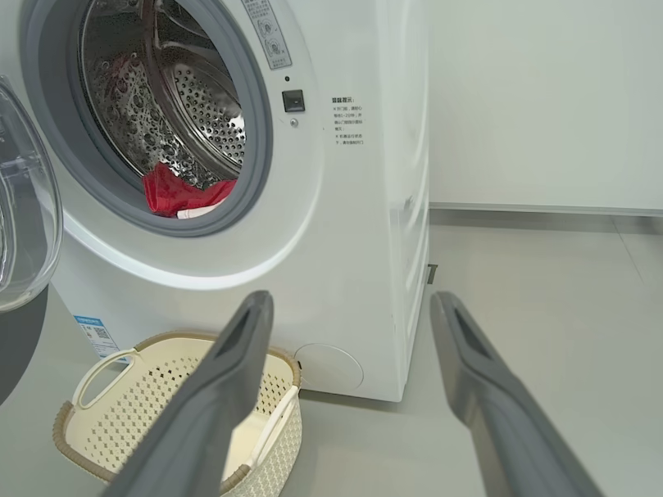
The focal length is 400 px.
how far away is the point at (365, 132) from the point at (503, 332)
Answer in inches.
Answer: roughly 21.3 in
the camera and the point at (28, 456) more than 40 in apart? Yes or no?
Answer: no
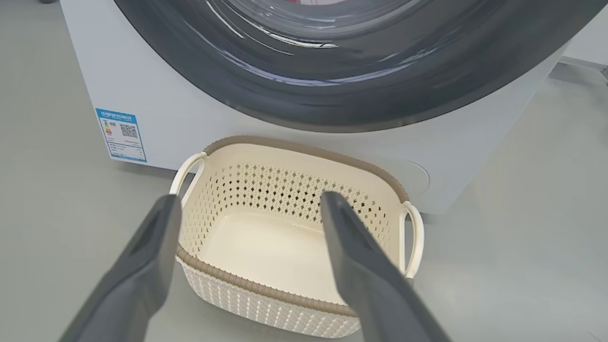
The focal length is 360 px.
how far away is the point at (603, 183) from the point at (30, 187)
Answer in inches.
Answer: roughly 45.4 in
the camera and the point at (30, 187) more than 13 in apart? Yes or no?
Answer: yes
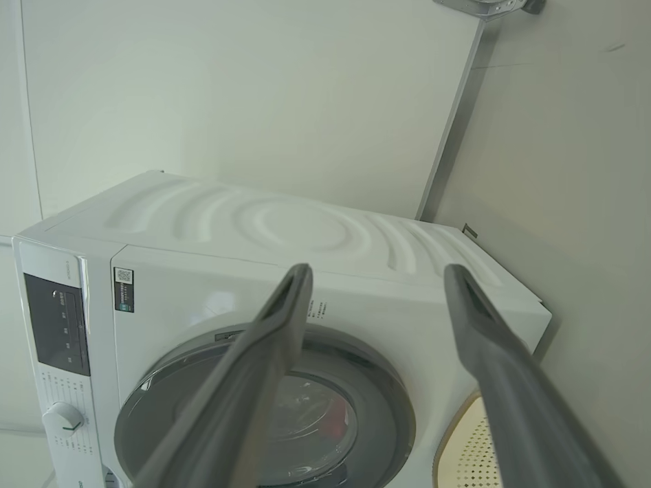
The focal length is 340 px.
how far away is the point at (306, 36) from the point at (551, 282)
Answer in inches.
Answer: roughly 32.2 in
the camera and the point at (306, 36) more than 81 in apart? Yes or no?
Answer: no
